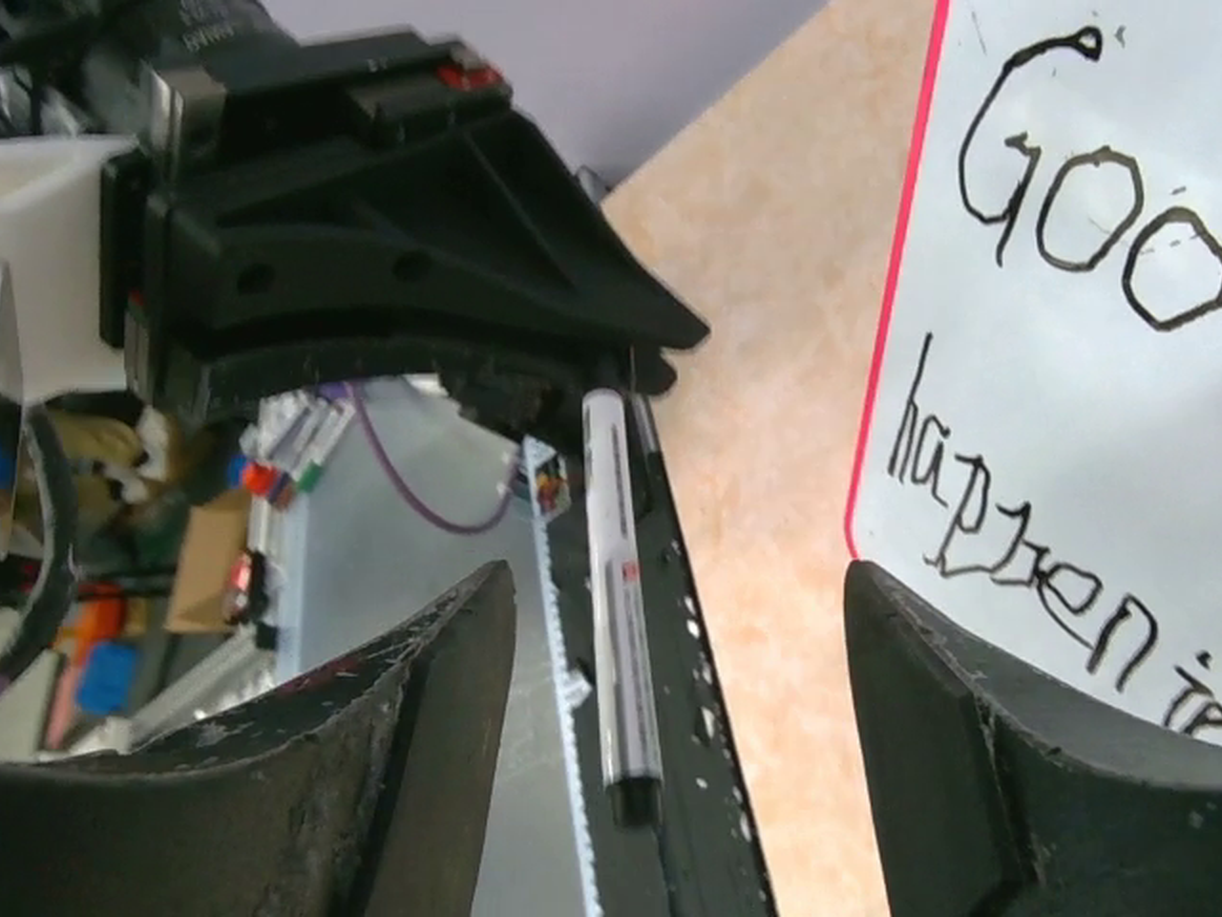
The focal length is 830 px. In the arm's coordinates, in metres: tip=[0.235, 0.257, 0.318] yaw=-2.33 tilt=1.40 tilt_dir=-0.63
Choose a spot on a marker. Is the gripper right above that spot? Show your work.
Marker: at (629, 730)
Going straight down, the gripper lands at: (1098, 767)
Error right in the image: about -0.019 m
Error up in the image: about -0.024 m (measured parallel to the ground, though from here the point appears above the landing spot)
Image right, in the arm's axes = (cos(yaw), sin(yaw)) = (cos(-2.33), sin(-2.33)) = (-0.688, -0.725)
Image up, in the arm's axes = (-sin(yaw), cos(yaw)) = (0.725, -0.688)
Move = error right * image right + error up * image up = -0.019 * (-0.688, -0.725) + (-0.024) * (0.725, -0.688) = (-0.004, 0.030) m
Target = tip + move = (0.235, 0.257) + (-0.004, 0.030) = (0.231, 0.287) m
Distance to move = sqrt((-0.004)^2 + 0.030^2) = 0.030 m
Lined up (within 0.02 m)? 0.030 >= 0.02, so no
